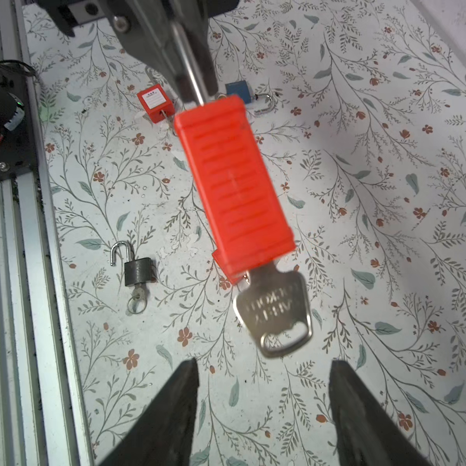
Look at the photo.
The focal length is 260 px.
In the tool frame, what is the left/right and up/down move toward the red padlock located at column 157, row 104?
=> left 157 mm, up 63 mm
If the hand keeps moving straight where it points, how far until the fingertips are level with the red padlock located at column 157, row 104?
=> 370 mm
